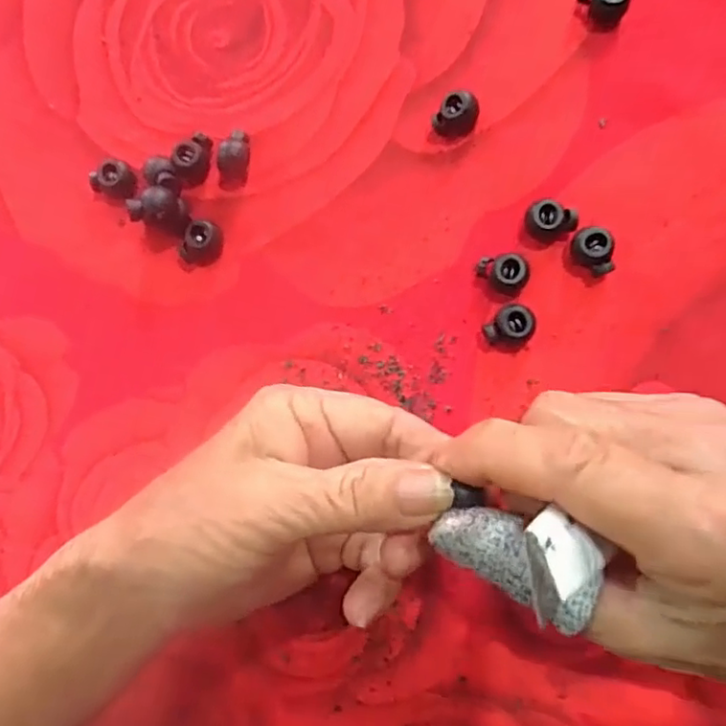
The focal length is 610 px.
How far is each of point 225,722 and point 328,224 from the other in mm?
203

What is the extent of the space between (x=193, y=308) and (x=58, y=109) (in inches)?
4.37

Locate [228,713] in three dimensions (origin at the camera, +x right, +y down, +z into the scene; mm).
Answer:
(-52, 136, 239)

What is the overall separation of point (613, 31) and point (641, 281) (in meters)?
0.10

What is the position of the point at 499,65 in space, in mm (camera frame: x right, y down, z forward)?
(56, -122, 252)

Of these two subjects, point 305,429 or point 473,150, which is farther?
point 473,150

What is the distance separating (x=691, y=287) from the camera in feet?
0.77

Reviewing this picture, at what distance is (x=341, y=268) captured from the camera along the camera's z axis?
0.26m

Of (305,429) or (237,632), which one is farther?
(237,632)

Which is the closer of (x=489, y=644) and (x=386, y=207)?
(x=489, y=644)

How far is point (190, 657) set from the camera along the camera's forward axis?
0.24 metres

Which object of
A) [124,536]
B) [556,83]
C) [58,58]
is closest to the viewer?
[124,536]

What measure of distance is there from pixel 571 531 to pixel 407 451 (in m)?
0.06

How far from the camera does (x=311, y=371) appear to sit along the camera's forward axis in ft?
0.83

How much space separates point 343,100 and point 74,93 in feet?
0.40

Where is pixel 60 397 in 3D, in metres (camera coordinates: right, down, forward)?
(-0.129, 0.015, 0.262)

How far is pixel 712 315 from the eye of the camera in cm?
23.4

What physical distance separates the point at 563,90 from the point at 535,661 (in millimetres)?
219

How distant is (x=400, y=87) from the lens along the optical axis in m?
0.26

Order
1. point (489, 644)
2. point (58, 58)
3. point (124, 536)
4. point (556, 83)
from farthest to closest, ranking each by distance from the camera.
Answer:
point (58, 58) → point (556, 83) → point (489, 644) → point (124, 536)

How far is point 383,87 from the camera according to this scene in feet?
0.86

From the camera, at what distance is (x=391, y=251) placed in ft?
0.83

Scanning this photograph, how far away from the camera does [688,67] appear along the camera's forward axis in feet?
0.80
